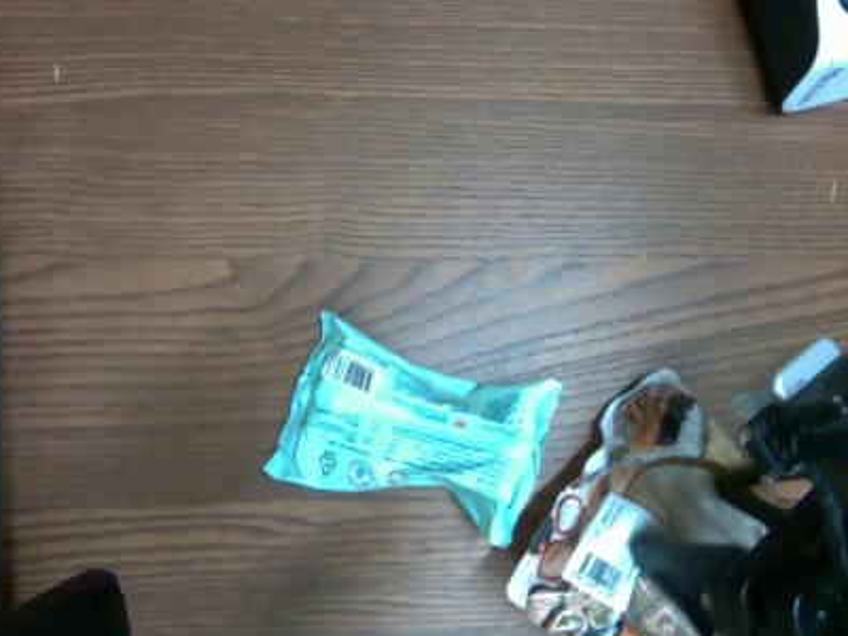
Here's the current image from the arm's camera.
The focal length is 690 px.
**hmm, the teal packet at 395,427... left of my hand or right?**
Left.

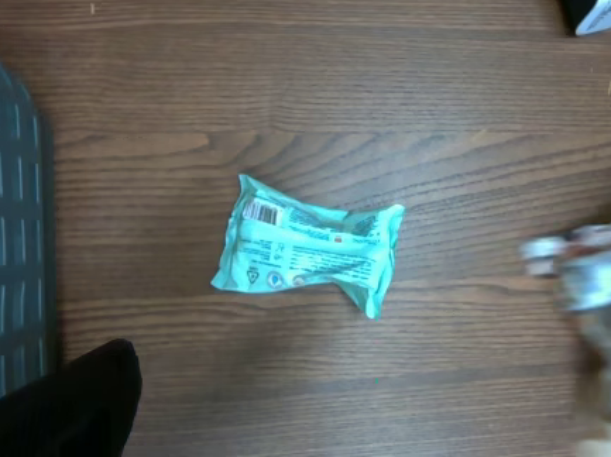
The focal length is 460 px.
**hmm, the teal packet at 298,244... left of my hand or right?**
Left.

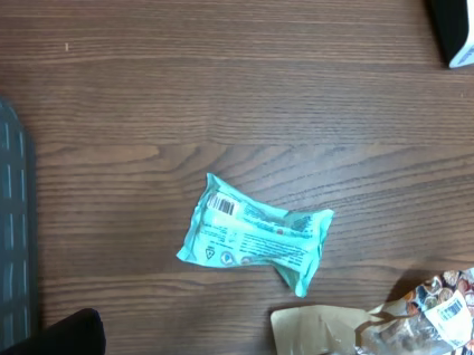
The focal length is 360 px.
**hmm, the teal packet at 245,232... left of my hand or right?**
Left.

